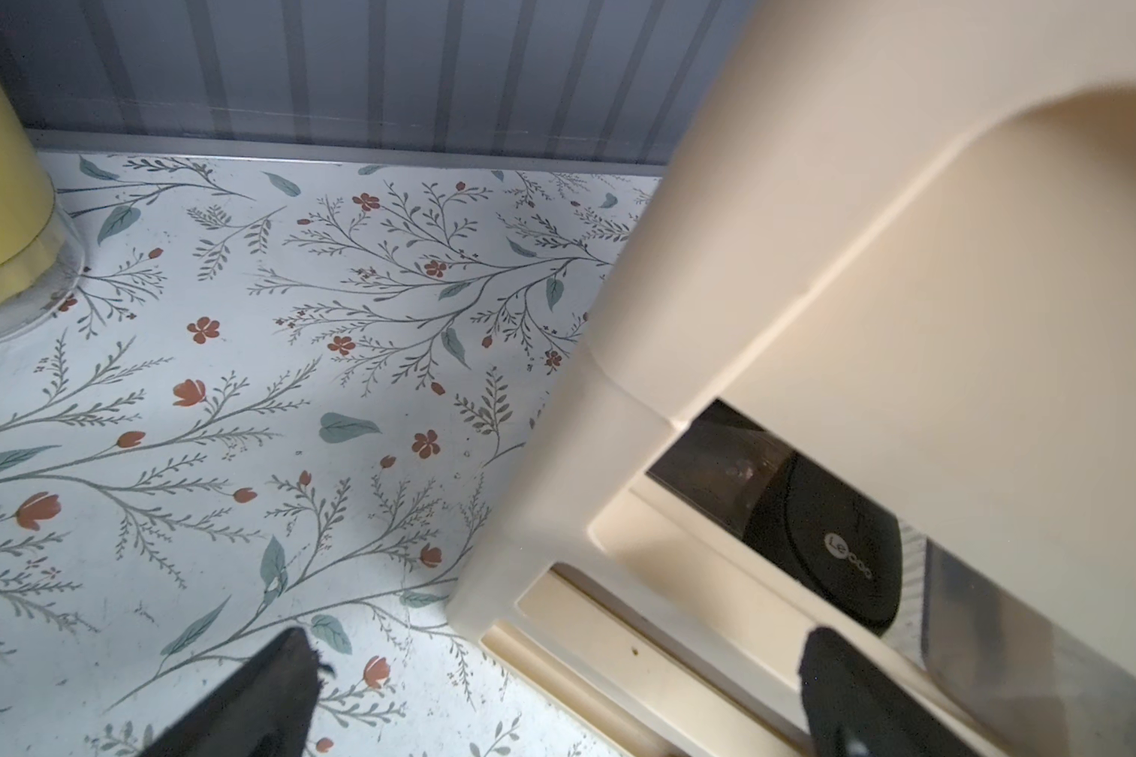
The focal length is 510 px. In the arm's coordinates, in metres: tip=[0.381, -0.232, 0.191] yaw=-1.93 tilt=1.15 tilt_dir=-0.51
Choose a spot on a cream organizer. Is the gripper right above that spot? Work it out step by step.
Cream organizer: pixel (950, 255)
Spot straight below the gripper: (434, 730)
Gap right in the picture ~ 0.027 m
Gap up in the picture ~ 0.030 m
Picture right, in the arm's axes = (cos(yaw), sin(yaw)) = (cos(-1.93), sin(-1.93)) = (-0.352, -0.936)
Picture up, in the arm's axes = (-sin(yaw), cos(yaw)) = (0.936, -0.352)
Move = gap right * picture right + gap up * picture up = 0.027 * (-0.352, -0.936) + 0.030 * (0.936, -0.352) = (0.019, -0.036) m
Target = tip + move = (0.381, -0.232) + (0.019, -0.036) = (0.400, -0.268) m
Distance to move = sqrt(0.019**2 + (-0.036)**2) = 0.041 m
Lined up (within 0.02 m)? 0.041 >= 0.02, so no
